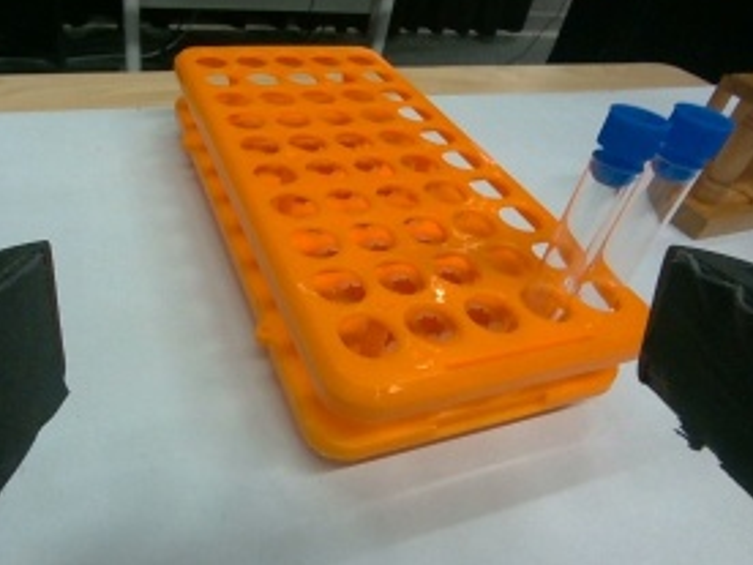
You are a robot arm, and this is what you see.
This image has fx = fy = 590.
**Question:** Getting the blue cap seen at 634,129 to the orange rack seen at 388,233 means moving it which way on screen, right or left?
**Answer:** Left

**Question:** In the displayed image, does the blue cap seen at 634,129 lie down or up relative to the orange rack seen at 388,233?
**Answer:** Up

